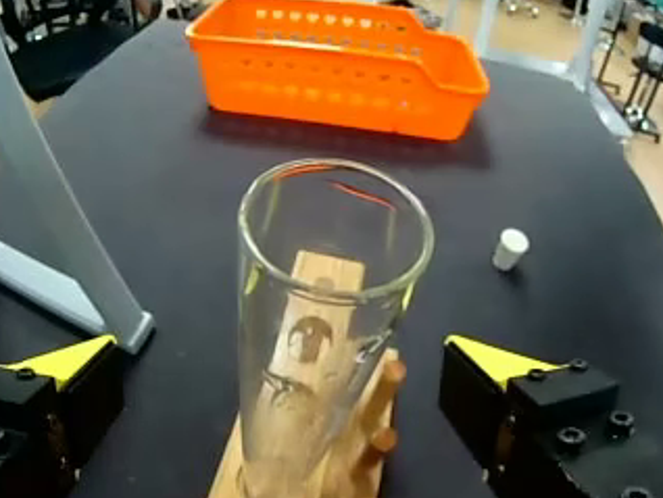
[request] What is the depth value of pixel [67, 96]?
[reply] Around 422 mm
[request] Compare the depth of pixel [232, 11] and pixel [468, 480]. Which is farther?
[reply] Pixel [232, 11]
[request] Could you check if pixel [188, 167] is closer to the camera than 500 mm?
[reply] Yes
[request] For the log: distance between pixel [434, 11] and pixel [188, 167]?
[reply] Around 3231 mm
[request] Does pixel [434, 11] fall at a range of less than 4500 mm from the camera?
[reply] Yes
